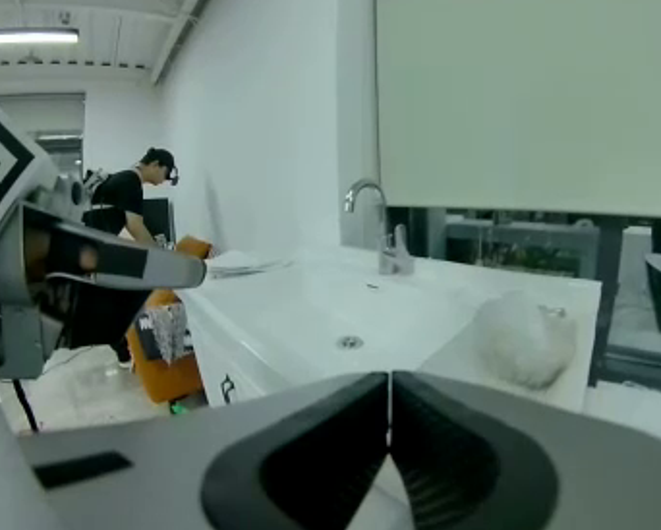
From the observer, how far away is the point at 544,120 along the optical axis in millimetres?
575

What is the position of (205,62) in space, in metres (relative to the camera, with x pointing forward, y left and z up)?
(1.843, 0.988, 1.432)

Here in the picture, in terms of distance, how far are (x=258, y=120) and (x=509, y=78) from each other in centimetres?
112.6

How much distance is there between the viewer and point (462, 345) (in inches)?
17.62

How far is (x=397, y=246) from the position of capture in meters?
0.717

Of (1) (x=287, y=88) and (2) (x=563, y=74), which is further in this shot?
(1) (x=287, y=88)

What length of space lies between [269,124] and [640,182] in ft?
4.533

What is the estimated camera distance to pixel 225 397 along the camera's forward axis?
0.754 meters

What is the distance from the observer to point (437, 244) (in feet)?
3.885

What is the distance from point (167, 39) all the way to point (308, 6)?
2.581 metres

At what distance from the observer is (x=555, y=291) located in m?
0.493

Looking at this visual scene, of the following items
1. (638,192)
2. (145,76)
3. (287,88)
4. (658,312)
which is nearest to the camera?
(638,192)

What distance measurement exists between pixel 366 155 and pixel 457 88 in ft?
1.333

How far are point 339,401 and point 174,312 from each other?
132.5 centimetres

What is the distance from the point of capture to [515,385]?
32.9cm

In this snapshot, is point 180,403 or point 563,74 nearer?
point 563,74

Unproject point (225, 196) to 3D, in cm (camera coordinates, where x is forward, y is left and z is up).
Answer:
(176.7, 65.4, 40.4)

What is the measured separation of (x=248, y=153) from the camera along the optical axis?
4.760 ft

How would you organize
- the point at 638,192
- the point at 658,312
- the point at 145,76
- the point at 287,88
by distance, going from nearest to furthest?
1. the point at 638,192
2. the point at 658,312
3. the point at 287,88
4. the point at 145,76

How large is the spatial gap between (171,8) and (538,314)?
11.038 feet

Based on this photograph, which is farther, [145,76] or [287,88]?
[145,76]

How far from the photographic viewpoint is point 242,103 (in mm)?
1431

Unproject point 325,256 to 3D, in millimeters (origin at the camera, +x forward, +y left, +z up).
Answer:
(1016, 17, 29)
